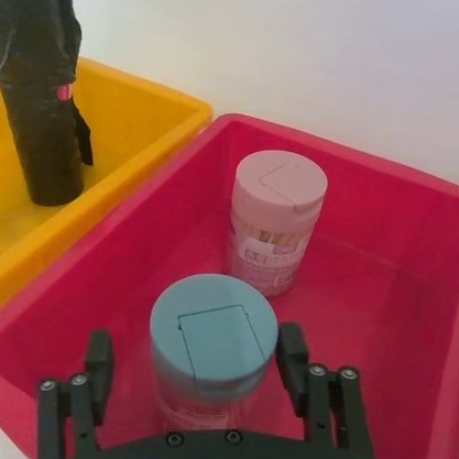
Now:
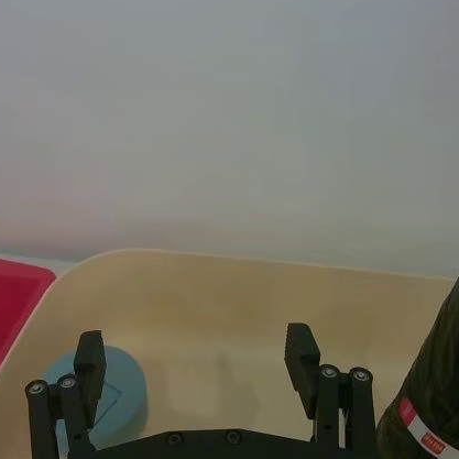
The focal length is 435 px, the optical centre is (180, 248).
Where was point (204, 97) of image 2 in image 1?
out of view
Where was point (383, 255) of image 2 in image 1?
out of view
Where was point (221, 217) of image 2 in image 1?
out of view
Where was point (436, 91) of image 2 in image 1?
out of view
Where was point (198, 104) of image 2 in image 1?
out of view
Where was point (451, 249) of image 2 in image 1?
out of view
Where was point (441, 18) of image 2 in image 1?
out of view
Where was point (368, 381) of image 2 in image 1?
on the gripper
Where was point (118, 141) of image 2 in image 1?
out of view
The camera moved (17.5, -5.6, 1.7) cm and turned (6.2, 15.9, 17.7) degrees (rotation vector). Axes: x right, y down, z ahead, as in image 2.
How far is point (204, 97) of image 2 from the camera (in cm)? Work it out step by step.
Match in image 1: out of view, so can't triangulate
Depth by eye ≈ 29.0 cm
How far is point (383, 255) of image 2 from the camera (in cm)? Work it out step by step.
Match in image 1: out of view, so can't triangulate
Depth by eye ≈ 34.6 cm
